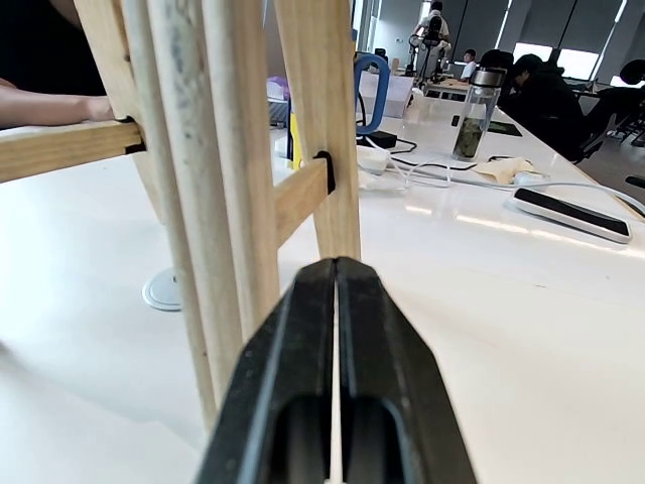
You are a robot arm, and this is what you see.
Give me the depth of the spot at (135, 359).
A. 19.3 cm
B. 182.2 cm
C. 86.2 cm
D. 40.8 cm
A.
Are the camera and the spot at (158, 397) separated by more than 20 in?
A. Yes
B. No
B.
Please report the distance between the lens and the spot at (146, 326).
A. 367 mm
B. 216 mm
B.
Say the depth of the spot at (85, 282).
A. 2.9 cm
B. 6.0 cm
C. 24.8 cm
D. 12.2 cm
C.
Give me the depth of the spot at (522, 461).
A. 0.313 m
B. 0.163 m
B.
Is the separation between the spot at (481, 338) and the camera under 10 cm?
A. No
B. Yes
A.
